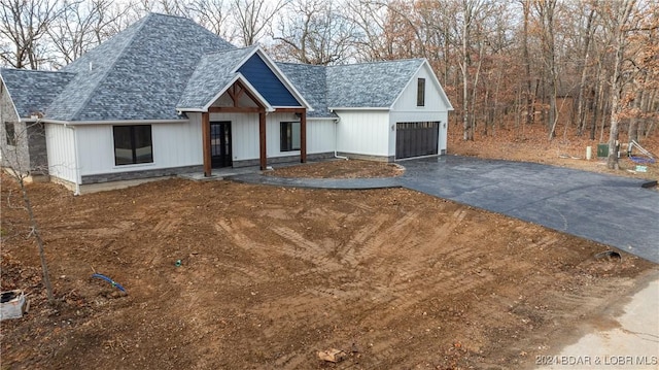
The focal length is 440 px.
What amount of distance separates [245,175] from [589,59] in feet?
92.0

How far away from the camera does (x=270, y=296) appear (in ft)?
23.5

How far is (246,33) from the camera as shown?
39.1m

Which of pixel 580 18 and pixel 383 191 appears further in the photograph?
pixel 580 18

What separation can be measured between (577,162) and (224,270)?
19.2 m

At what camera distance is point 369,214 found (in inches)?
468

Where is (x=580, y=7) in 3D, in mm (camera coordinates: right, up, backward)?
(17361, 12263, -30125)

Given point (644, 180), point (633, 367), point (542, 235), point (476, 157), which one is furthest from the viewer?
point (476, 157)

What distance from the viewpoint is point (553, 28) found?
32031 mm

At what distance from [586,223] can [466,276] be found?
16.5 feet

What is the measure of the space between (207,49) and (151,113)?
5408 millimetres

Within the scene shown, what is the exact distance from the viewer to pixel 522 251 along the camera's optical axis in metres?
9.53

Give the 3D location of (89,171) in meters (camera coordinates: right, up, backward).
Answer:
(-7.77, 0.43, -14.06)

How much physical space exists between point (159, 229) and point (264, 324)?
17.4ft

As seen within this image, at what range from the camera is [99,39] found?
110 feet

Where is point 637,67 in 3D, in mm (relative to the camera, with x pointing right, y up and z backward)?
(13058, 4970, -18422)

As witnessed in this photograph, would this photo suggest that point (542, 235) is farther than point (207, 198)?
No

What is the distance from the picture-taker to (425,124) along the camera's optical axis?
909 inches

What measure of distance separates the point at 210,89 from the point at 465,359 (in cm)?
1313

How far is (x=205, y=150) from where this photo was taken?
50.9 ft

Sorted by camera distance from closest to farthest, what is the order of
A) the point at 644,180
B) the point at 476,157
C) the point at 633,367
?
the point at 633,367
the point at 644,180
the point at 476,157

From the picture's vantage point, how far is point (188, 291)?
24.0ft

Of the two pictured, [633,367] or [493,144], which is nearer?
[633,367]
